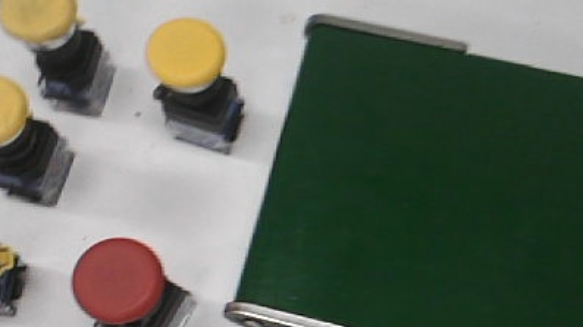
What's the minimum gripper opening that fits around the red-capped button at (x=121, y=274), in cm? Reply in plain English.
A gripper closing on the red-capped button at (x=121, y=274) needs an opening of about 4 cm.
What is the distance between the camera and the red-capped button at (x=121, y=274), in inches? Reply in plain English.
The red-capped button at (x=121, y=274) has a depth from the camera of 12 in.
